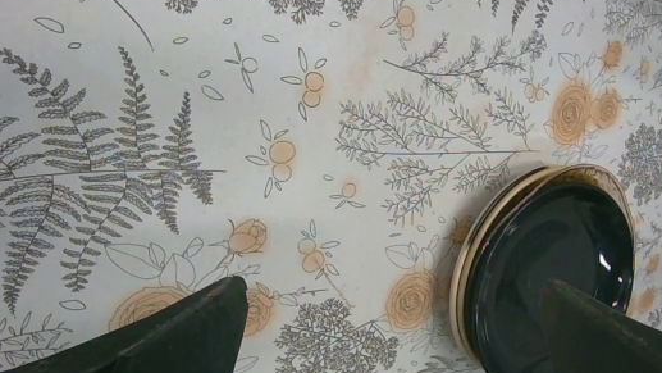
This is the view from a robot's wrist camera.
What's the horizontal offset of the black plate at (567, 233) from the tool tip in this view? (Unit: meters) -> right 0.117 m
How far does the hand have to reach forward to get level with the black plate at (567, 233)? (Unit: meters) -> 0.137 m
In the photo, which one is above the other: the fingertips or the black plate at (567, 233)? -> the black plate at (567, 233)
